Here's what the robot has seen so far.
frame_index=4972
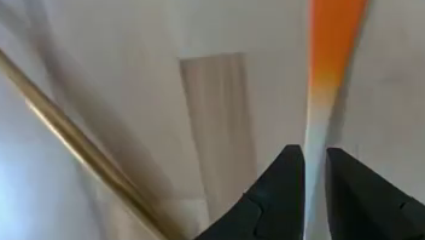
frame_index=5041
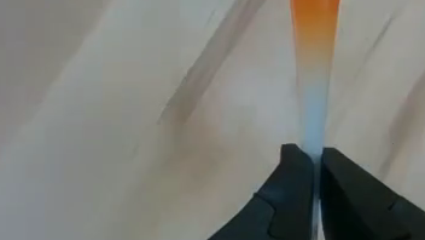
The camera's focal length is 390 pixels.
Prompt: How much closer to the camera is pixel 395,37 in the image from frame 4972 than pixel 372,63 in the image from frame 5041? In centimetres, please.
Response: 8.7

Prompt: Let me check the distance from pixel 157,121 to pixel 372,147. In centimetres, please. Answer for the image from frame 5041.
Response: 11.4

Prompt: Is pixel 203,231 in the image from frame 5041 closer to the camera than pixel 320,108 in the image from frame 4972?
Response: no

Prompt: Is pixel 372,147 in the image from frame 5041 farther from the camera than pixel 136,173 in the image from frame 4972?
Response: yes

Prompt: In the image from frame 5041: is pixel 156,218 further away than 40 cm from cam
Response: no

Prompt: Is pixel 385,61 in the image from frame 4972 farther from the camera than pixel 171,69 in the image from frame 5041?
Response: no

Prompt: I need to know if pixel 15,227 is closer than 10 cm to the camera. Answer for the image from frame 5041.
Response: no

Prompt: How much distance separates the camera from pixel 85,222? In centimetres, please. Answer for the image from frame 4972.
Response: 17.0

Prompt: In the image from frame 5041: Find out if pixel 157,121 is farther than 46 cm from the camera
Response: no

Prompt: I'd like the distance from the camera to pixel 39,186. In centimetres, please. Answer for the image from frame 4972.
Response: 16.9

